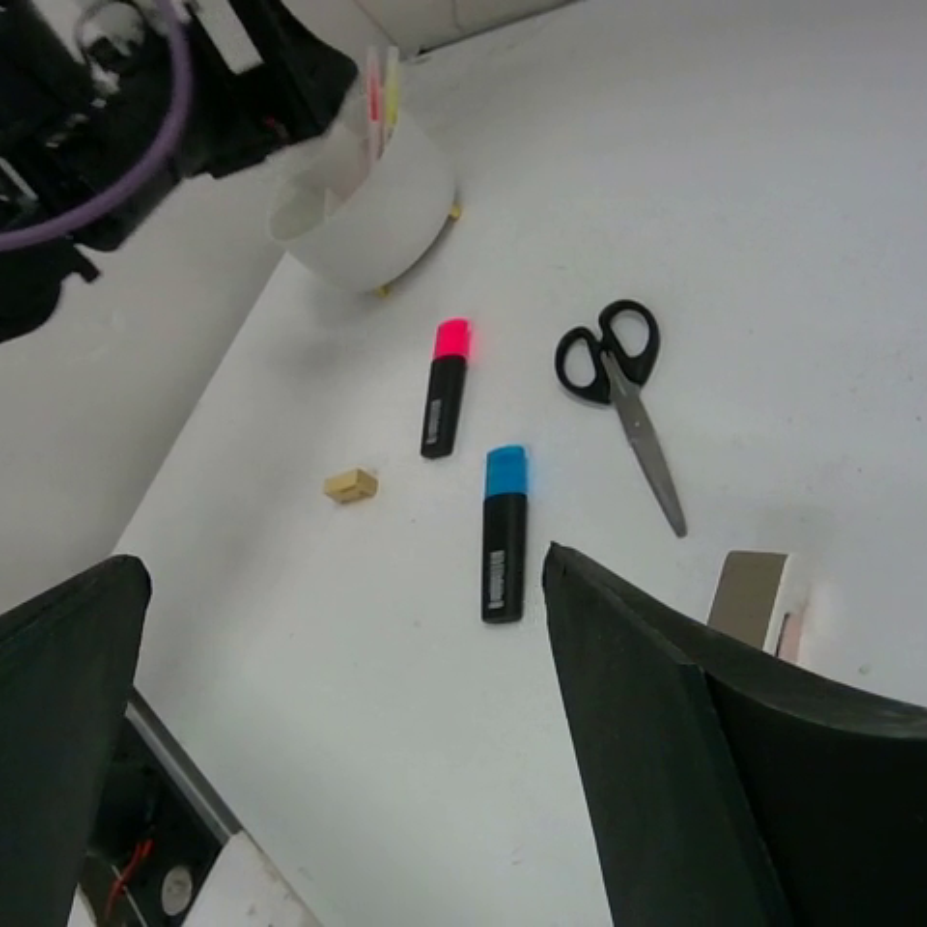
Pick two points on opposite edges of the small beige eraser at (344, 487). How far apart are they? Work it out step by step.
True size ≈ 3.7 cm
Opposite edges: (325, 492), (376, 479)
Size in pixels = √((376 - 325)² + (492 - 479)²) = 53 px
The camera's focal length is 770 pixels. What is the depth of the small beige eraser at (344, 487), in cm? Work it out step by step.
Distance from the camera = focal length · true size / size in pixels = 770 · 3.7 / 53 = 53.8 cm
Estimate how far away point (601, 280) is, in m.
0.48
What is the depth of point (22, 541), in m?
0.77
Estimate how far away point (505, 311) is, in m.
0.53
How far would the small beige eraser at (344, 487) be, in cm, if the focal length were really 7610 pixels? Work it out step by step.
Distance from the camera = focal length · true size / size in pixels = 7610 · 3.7 / 53 = 531.3 cm
